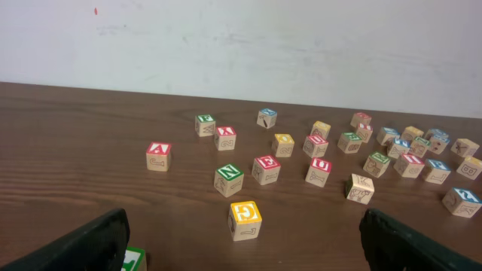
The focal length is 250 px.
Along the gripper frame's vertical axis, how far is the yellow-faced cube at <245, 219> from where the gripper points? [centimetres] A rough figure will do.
13 centimetres down
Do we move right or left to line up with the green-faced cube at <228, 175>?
left
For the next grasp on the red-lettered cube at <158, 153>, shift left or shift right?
left
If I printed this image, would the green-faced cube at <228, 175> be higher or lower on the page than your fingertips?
higher
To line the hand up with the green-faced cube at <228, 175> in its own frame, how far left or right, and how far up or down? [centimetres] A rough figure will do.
2 centimetres left; 12 centimetres down
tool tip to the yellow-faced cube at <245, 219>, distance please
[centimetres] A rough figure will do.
18 centimetres
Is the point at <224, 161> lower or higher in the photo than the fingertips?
higher
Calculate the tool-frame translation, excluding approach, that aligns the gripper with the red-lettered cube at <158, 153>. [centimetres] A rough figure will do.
12 centimetres left; 10 centimetres down
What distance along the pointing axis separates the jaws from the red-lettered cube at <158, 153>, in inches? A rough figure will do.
9 inches
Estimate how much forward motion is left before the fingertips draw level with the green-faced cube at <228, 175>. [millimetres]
199 millimetres
